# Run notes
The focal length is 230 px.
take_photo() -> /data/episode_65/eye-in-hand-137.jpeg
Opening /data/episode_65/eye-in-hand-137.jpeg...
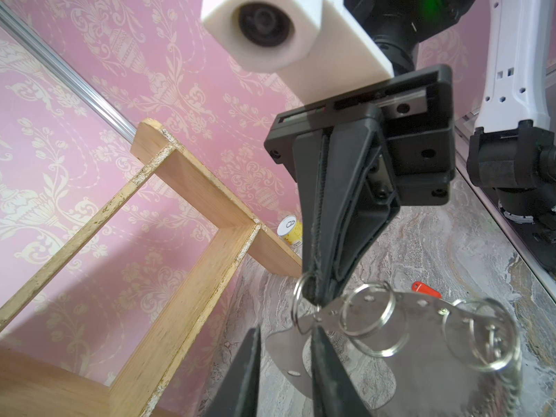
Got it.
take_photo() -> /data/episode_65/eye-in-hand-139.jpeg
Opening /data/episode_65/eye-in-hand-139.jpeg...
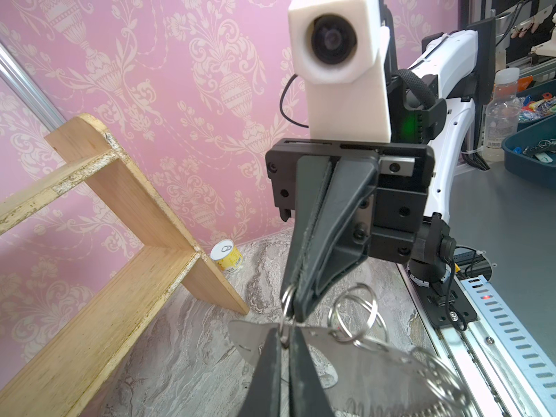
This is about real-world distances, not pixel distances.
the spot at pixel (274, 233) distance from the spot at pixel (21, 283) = 58.7 centimeters.
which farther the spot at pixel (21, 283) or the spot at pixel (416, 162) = The spot at pixel (21, 283).
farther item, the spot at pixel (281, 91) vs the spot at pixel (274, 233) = The spot at pixel (274, 233).
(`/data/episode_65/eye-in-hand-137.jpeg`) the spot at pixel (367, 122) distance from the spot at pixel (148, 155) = 49.5 centimeters.
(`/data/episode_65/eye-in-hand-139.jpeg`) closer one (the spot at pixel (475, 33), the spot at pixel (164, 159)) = The spot at pixel (475, 33).
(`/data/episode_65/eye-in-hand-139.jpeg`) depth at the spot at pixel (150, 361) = 59.1 centimeters.
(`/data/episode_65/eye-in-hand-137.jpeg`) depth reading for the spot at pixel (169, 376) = 36.8 centimeters.
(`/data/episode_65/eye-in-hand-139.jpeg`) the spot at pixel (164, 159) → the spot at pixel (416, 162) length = 70.9 centimeters.
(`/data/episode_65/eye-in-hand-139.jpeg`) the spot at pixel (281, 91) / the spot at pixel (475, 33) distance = 38.2 centimeters.
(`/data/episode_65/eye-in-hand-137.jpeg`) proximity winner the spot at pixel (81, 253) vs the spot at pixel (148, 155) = The spot at pixel (148, 155).
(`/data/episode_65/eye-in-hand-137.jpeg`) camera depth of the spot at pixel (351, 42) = 9.7 centimeters.
